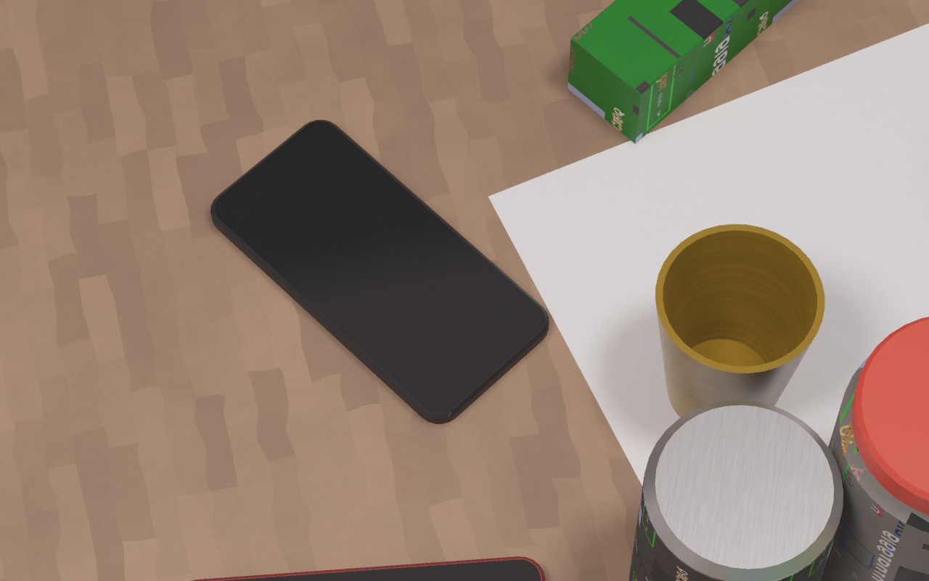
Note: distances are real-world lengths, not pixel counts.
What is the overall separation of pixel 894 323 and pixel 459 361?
0.19 metres

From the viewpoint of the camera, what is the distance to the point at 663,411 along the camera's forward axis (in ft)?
3.45

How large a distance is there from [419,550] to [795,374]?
179 millimetres

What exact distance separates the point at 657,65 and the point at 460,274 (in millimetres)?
126

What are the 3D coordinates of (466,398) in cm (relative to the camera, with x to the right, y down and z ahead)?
(0.1, 4.5, 104.6)

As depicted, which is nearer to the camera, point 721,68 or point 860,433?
point 860,433

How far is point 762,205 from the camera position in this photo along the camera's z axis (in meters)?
1.10

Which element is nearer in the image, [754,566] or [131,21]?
[754,566]

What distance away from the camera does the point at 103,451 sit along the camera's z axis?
1.04 meters

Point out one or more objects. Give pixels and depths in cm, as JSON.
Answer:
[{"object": "can", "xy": [737, 498], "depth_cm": 91.3}]

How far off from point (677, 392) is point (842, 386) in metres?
0.08

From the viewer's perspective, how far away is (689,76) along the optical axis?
1109mm

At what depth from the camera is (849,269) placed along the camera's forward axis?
1.08 meters

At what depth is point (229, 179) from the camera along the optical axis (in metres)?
1.11

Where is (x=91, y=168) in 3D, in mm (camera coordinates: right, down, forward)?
(-167, -55, 1110)

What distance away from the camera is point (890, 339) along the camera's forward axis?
918mm

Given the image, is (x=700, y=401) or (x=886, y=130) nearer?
(x=700, y=401)

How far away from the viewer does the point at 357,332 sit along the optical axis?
3.481 ft
